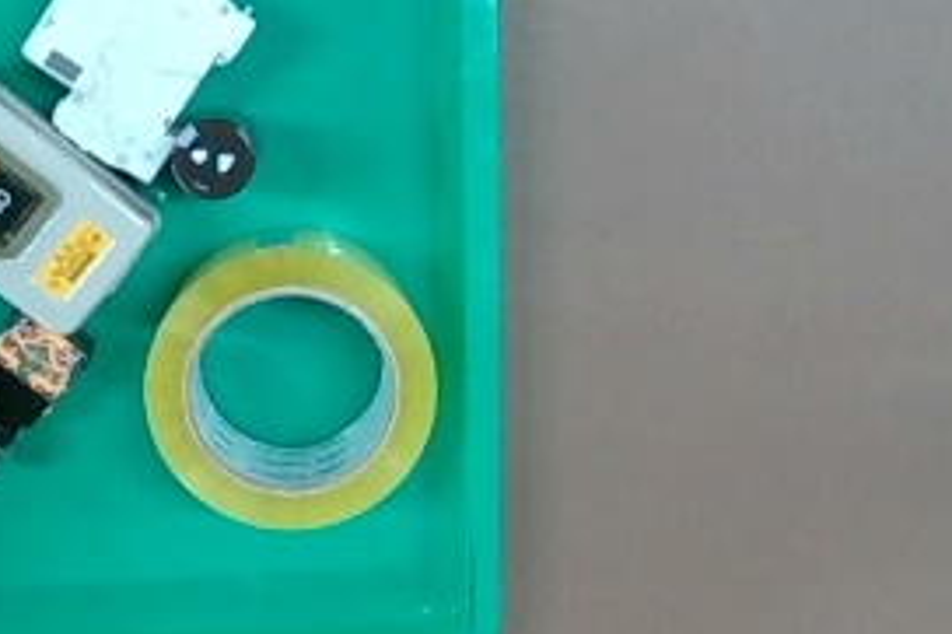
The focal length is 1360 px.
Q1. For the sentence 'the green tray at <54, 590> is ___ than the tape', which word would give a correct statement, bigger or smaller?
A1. Bigger.

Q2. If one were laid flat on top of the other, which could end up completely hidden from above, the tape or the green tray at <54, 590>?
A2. The tape.

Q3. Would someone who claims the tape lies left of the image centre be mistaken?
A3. No.

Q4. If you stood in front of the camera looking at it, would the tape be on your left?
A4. No.

